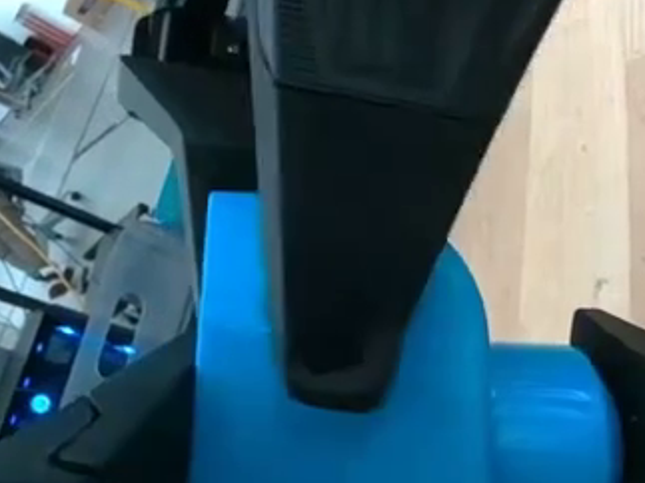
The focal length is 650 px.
the point at (198,190) z-depth (millimetres): 138
larger camera distance the point at (612,252) or the point at (18,414): point at (18,414)
true distance the point at (612,252) to the point at (278,226) (millimetres): 201
the point at (98,414) depth from viewpoint (millimetres): 71
the point at (198,190)–the point at (98,414) distance (millimetres): 74
which farther the point at (278,226) or the point at (18,368): point at (18,368)
